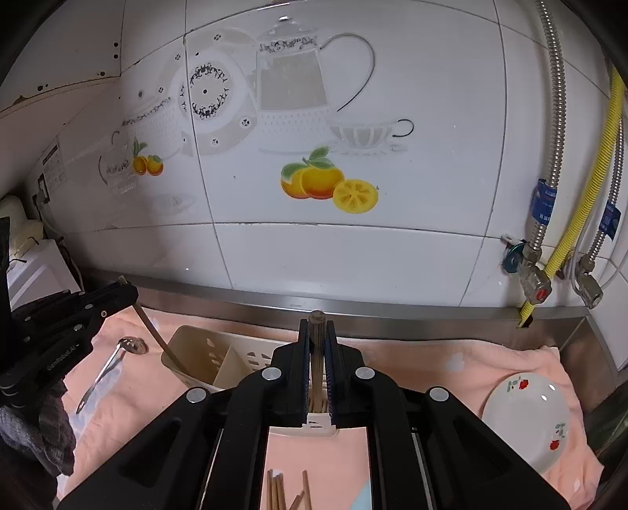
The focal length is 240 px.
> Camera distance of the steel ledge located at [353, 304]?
31.3 cm
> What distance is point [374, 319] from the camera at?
29.9 cm
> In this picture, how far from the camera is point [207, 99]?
19.3 cm
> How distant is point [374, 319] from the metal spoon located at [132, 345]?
44.3 cm
